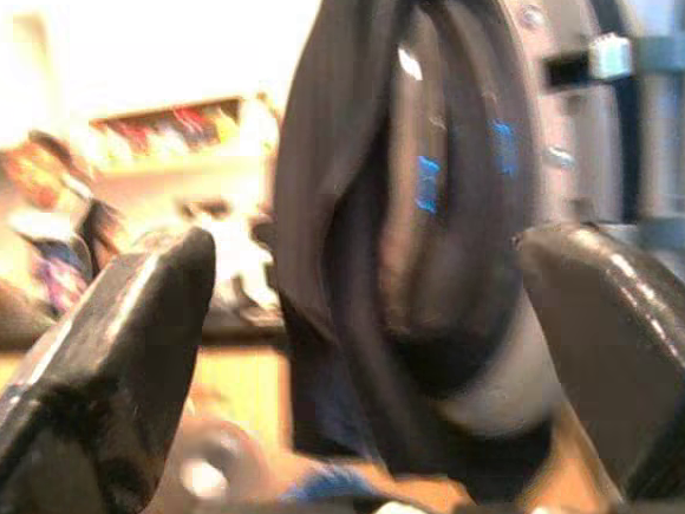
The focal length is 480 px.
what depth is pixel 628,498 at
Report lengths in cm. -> around 6.9 cm
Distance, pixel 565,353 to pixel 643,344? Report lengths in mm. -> around 23 mm
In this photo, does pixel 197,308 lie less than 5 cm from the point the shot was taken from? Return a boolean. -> false
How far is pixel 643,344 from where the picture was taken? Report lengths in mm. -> around 67 mm
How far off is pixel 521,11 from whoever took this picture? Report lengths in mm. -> around 271 mm
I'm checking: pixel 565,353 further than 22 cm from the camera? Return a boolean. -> false
